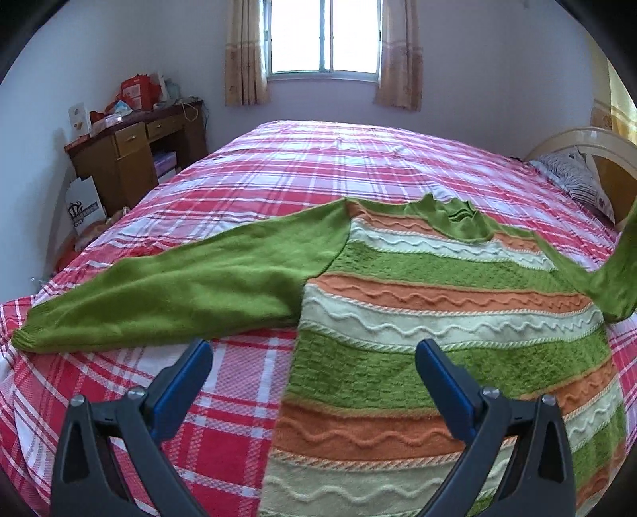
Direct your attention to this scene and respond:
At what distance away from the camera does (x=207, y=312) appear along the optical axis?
0.170 meters

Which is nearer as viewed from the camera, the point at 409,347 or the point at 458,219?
the point at 409,347

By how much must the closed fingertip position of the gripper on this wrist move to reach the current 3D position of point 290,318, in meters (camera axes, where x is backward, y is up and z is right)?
(-0.053, -0.002, -0.015)

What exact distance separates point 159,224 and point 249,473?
0.310 metres

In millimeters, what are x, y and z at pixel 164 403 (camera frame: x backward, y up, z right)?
(-63, -46, -50)

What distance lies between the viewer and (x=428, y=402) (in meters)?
0.123

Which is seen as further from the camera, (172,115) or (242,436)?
(172,115)

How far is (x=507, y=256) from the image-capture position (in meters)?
0.230

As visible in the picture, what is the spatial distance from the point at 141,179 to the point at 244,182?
133.8cm

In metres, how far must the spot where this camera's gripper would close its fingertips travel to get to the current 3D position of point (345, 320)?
0.047

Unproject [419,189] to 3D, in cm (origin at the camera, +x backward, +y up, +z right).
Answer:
(-38.0, 14.2, 19.0)

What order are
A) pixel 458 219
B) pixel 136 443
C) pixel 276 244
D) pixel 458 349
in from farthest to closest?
pixel 458 219, pixel 276 244, pixel 458 349, pixel 136 443

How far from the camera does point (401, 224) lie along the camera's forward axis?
28.6cm

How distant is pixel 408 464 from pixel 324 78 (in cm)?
215.8

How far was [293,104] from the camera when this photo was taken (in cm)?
165.2

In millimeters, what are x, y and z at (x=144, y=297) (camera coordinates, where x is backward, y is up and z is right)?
(-171, -23, -141)

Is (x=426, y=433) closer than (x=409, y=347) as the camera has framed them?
Yes

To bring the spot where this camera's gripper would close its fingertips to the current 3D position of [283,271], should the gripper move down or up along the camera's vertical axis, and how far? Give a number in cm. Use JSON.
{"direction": "up", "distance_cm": 3.4}

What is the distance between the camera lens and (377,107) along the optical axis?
5.161 feet

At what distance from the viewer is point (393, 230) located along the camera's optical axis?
0.905 ft

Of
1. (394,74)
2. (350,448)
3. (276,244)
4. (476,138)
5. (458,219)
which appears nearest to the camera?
(350,448)

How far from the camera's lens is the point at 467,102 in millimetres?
1320

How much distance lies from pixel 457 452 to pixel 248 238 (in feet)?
0.874

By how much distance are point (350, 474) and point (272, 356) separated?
0.096 meters

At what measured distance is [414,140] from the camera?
0.796m

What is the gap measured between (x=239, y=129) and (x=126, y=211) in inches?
48.46

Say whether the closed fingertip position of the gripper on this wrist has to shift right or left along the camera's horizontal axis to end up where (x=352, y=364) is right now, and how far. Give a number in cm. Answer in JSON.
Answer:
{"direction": "right", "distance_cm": 2.8}
